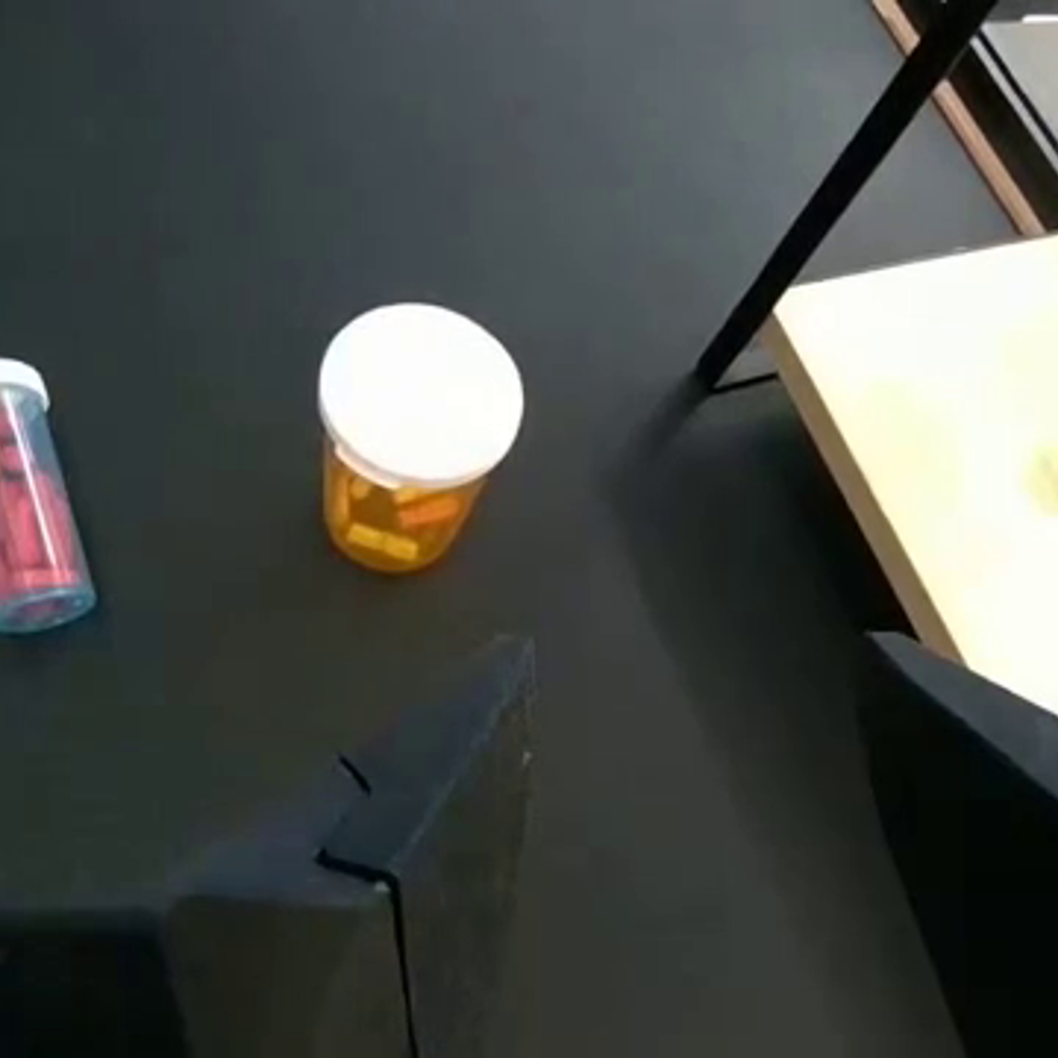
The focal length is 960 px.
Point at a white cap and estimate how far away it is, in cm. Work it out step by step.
Position in the image: (421, 386)
Opposite edges: (318, 395), (521, 395)
Span in pixels = 521 - 318 = 203 px
Physical span ~ 4.4 cm
Distance = focal length * physical span / span in pixels = 960 * 4.4 / 203 = 20.8 cm
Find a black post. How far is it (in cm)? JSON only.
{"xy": [918, 63], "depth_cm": 21.3}
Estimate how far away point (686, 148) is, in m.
0.37
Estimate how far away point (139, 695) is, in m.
0.23
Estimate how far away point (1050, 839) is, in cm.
6.8
